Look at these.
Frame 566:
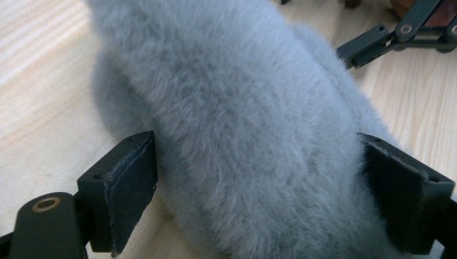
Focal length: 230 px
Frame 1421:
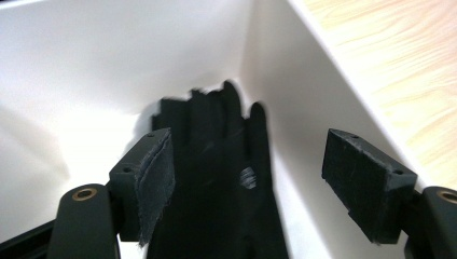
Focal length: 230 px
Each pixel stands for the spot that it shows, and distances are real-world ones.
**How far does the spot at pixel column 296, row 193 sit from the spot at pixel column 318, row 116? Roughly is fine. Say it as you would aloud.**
nine centimetres

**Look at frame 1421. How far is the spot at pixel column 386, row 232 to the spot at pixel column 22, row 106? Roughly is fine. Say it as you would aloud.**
twenty-five centimetres

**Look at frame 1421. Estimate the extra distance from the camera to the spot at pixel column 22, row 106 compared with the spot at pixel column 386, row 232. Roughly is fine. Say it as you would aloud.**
twelve centimetres

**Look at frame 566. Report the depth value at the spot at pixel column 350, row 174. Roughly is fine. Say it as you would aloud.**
eight centimetres

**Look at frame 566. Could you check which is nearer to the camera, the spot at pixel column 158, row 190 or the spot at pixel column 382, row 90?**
the spot at pixel column 158, row 190

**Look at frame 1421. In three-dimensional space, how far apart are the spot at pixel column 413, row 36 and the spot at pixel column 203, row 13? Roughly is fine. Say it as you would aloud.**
thirty-three centimetres

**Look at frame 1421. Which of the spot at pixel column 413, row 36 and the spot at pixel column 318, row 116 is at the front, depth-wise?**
the spot at pixel column 318, row 116

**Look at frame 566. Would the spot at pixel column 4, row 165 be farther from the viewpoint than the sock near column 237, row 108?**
yes

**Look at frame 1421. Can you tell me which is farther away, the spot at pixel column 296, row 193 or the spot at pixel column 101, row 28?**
the spot at pixel column 296, row 193

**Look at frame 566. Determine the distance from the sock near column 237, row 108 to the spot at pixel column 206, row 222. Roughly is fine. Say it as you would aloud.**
four centimetres

